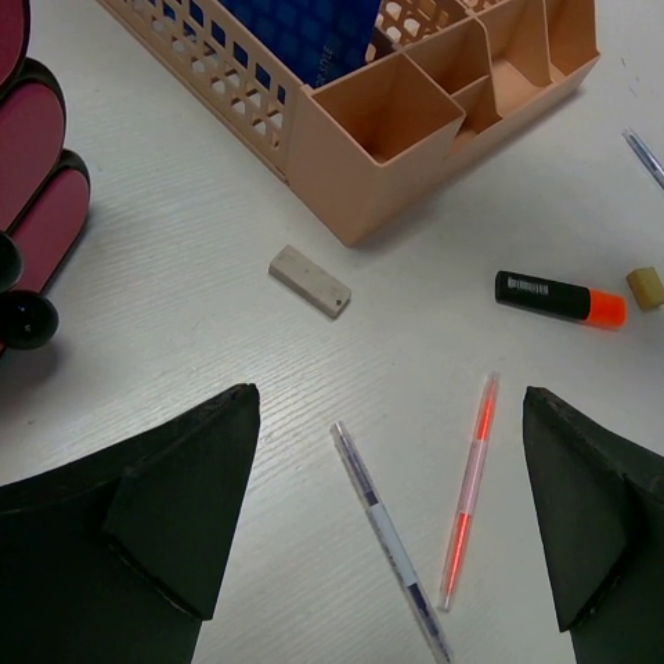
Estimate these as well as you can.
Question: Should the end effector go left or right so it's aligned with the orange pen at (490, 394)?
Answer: right

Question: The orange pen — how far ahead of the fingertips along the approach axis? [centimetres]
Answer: 12.4 cm

